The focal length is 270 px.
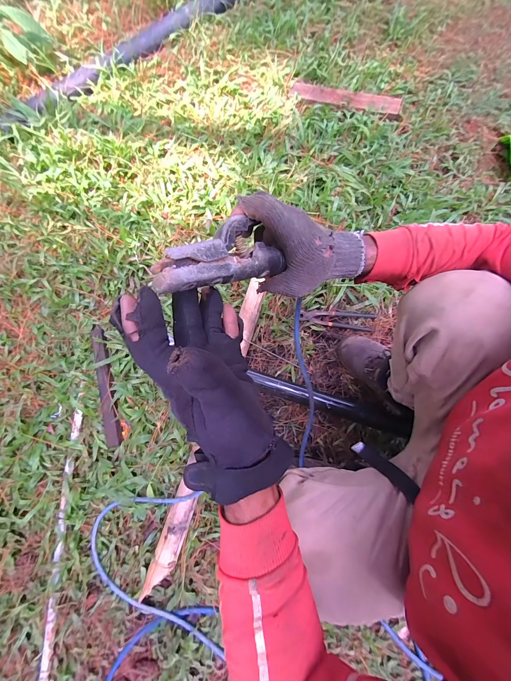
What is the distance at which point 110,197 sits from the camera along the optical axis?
898 millimetres

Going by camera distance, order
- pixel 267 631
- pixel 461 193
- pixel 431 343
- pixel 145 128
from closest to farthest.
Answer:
pixel 267 631 → pixel 431 343 → pixel 461 193 → pixel 145 128

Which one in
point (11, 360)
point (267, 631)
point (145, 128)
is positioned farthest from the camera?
point (145, 128)

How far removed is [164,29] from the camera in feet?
3.63

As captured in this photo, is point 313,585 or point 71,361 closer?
point 313,585

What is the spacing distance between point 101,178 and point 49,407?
751 millimetres

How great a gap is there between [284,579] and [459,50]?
1769 mm

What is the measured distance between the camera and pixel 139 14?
1.15 metres

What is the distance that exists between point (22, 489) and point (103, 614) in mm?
359

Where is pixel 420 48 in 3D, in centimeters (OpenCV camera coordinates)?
(64.6, -114.7, 104.6)

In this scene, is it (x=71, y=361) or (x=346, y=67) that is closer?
(x=71, y=361)

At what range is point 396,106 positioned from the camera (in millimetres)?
951

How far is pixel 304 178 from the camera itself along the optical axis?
852 millimetres

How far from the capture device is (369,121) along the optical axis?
92.1 centimetres

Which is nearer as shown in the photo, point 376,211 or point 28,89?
point 376,211

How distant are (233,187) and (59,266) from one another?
1.984 feet

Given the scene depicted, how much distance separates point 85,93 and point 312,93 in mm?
868

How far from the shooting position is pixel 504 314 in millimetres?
291

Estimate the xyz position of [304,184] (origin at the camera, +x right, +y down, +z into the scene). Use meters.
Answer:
(0.157, -0.498, 0.850)

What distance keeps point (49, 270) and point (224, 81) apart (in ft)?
3.14

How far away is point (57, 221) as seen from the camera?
88.2cm

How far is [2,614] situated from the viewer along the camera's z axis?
0.61 meters

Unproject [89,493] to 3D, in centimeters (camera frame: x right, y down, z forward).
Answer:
(-41.6, 38.3, 66.6)
